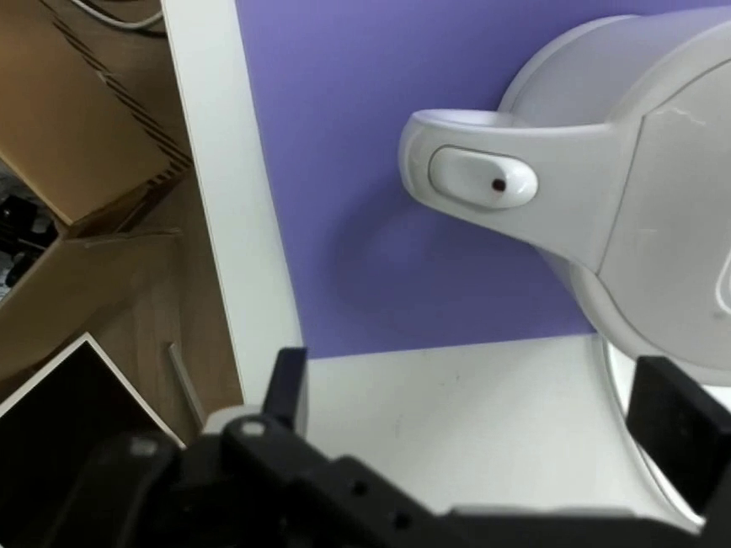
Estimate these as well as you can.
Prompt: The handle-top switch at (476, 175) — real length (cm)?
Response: 3.8 cm.

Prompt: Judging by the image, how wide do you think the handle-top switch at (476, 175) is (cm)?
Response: 1.8 cm.

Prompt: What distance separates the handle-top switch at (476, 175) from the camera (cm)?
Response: 20.3 cm.

